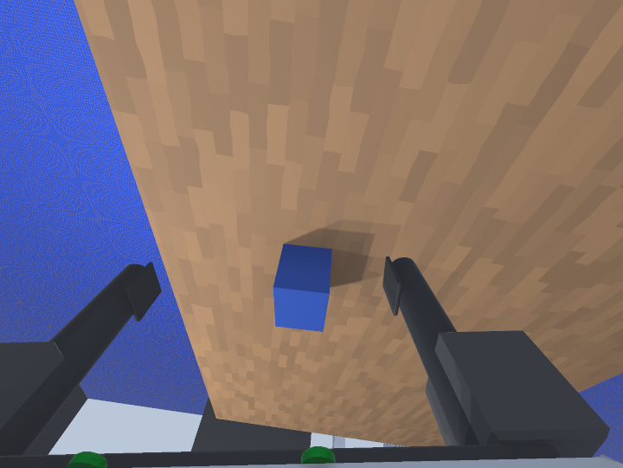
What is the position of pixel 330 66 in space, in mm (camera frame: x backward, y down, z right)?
(-187, -110, 12)

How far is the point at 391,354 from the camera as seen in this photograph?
0.448 metres

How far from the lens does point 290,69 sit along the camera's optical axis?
0.191 metres

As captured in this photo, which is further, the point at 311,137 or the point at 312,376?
the point at 312,376

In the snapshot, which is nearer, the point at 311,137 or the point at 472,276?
the point at 311,137

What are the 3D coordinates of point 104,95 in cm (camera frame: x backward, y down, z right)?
(-108.6, -52.5, -78.9)

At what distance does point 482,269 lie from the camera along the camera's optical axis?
0.302 m

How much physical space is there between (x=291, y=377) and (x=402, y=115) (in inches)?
20.02

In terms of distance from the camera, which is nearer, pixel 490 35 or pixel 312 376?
pixel 490 35

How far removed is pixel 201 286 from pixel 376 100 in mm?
302

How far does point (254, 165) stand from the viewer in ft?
0.797

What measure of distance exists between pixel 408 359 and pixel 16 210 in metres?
2.101

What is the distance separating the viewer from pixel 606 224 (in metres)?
0.250

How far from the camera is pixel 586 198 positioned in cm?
23.5

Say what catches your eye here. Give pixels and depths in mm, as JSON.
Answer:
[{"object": "block", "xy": [302, 287], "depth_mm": 263}]

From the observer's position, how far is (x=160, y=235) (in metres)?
0.312

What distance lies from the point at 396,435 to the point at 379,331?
0.531 meters

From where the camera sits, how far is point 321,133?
218mm
